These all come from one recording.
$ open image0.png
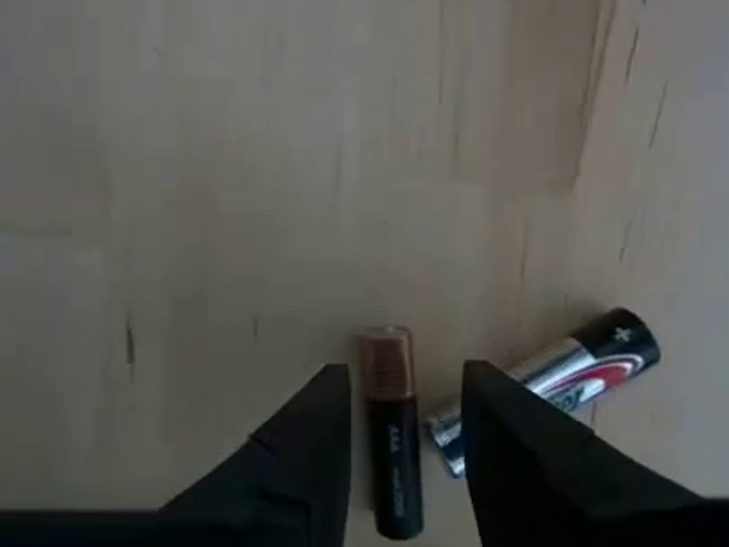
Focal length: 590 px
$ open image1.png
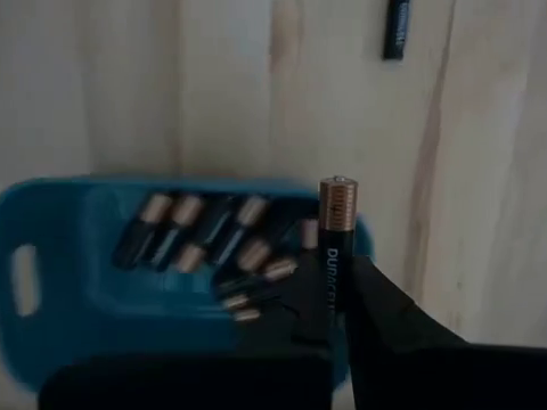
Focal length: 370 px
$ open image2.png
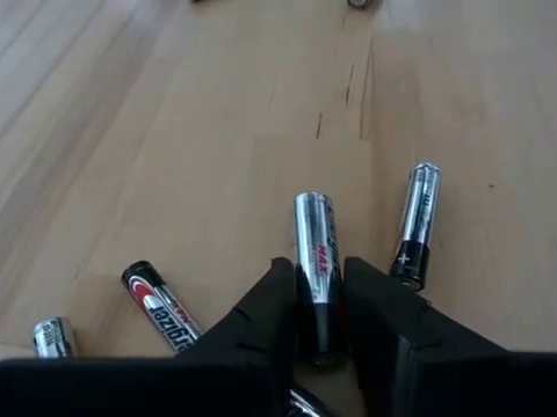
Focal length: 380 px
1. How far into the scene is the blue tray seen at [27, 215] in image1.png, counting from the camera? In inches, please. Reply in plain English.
Roughly 6.6 inches.
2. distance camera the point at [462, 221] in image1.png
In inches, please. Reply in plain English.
Looks like 8.4 inches.
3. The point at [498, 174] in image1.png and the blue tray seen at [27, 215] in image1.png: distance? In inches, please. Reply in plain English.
About 9.5 inches apart.
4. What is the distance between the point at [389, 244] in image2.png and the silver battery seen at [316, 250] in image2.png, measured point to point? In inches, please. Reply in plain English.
Best guess: 1.2 inches.
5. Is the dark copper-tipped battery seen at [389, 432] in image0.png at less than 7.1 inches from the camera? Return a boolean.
true
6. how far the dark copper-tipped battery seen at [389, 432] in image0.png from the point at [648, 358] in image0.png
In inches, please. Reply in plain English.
I get 2.2 inches.
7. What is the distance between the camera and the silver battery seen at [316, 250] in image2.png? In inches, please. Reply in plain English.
4.1 inches, roughly.
